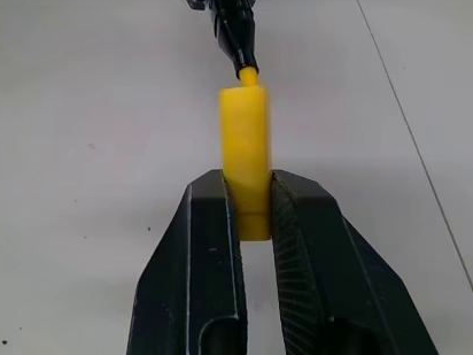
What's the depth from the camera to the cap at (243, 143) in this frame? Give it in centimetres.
Around 9.2 centimetres
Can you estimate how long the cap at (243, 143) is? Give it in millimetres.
Around 37 millimetres
